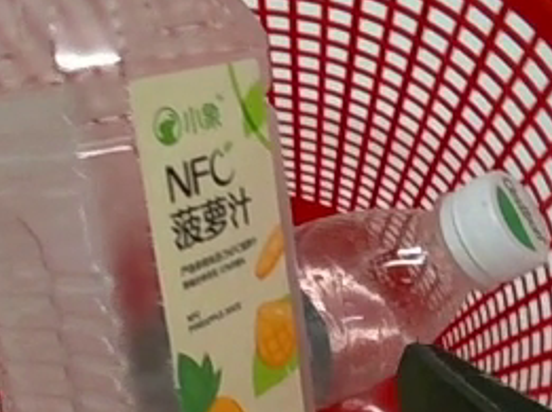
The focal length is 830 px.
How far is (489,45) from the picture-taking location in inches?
10.25

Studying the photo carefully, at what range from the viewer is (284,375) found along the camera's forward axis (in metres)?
0.232

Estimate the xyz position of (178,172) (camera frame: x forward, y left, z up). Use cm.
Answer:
(20.1, 2.4, 0.8)

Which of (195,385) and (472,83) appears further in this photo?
(472,83)

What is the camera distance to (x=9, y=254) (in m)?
0.212

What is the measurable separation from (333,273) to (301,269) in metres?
0.010

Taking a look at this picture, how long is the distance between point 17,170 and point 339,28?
0.140 meters

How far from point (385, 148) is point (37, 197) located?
0.168 meters

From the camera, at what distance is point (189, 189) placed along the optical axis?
0.668ft

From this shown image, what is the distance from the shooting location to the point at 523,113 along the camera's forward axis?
264 millimetres

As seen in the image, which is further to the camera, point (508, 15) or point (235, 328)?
point (508, 15)

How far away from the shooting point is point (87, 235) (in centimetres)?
20.1

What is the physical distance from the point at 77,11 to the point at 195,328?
82 mm

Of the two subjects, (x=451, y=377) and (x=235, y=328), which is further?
(x=235, y=328)

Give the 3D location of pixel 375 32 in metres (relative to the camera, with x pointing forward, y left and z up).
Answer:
(0.300, -0.034, 0.060)

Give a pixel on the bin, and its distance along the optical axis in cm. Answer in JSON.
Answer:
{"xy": [500, 7], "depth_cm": 26.1}

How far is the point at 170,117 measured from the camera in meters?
0.198

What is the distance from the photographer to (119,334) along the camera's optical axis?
0.676ft
